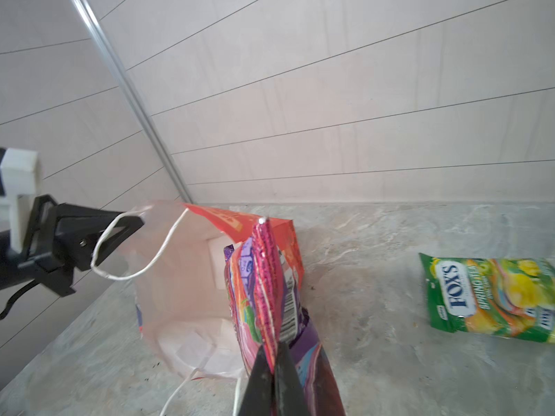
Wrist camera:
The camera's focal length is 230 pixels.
Out of the spot at (149, 105) and the spot at (82, 234), the one further from the camera is the spot at (149, 105).
Between the spot at (301, 156) and the spot at (2, 214), the one more in the foreground is the spot at (2, 214).
The distance separating the spot at (301, 156) and the spot at (424, 154) is roughly 29 centimeters.
The image puts the spot at (13, 401) at a depth of 44 centimeters.
The spot at (463, 332) and the spot at (424, 154) differ in depth, and the closer of them is the spot at (463, 332).
The distance of the spot at (13, 401) from the spot at (2, 214) is about 51 centimeters.
A straight line from the spot at (463, 332) to the spot at (82, 234) would be 52 centimeters long.
